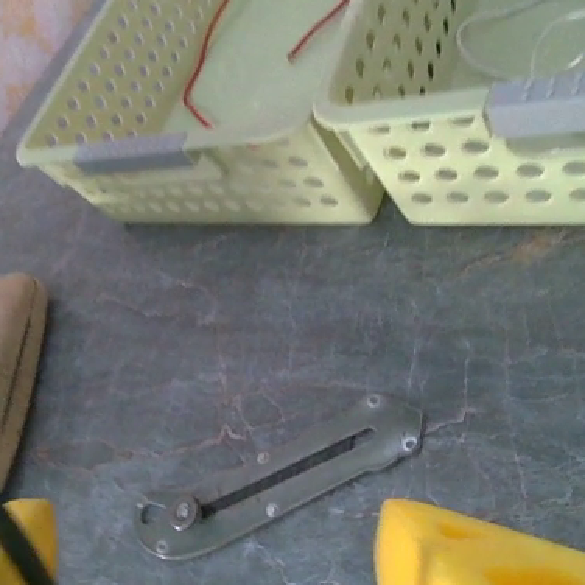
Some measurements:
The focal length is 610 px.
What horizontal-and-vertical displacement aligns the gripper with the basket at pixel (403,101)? right: 2.4 in; up: 1.7 in
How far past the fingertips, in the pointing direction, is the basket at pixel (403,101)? 5.4 in
